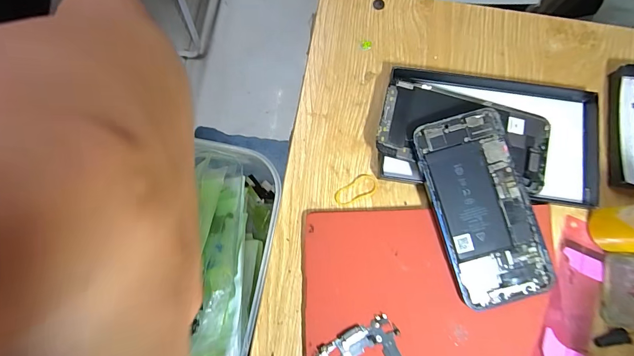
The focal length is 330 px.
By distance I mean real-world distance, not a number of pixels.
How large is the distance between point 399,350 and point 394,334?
11mm

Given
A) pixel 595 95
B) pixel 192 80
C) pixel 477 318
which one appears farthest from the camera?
pixel 192 80

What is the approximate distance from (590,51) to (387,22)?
18.3 centimetres

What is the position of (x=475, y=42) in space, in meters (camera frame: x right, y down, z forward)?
(0.142, -0.121, 0.298)

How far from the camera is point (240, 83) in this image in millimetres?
1115

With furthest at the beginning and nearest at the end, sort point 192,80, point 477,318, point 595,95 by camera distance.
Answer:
point 192,80 > point 595,95 > point 477,318

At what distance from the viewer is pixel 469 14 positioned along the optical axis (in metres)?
0.301

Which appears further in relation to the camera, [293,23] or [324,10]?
[293,23]

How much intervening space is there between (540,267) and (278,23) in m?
1.120

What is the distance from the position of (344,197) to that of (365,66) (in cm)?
11.9

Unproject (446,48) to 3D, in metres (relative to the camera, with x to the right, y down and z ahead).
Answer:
(0.116, -0.116, 0.297)

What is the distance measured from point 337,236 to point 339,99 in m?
0.118

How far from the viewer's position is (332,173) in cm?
28.1

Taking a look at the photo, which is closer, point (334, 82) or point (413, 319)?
point (413, 319)

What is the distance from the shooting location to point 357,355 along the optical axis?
24.9 cm

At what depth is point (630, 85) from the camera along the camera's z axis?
288mm

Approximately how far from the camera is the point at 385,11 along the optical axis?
1.006 ft

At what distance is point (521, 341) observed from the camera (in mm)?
247

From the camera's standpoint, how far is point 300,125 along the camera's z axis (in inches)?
11.37

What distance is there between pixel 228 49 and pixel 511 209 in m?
1.102

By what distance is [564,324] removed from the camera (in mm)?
253

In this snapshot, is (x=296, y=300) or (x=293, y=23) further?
(x=293, y=23)

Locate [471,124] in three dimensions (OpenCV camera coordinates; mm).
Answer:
(122, -42, 261)
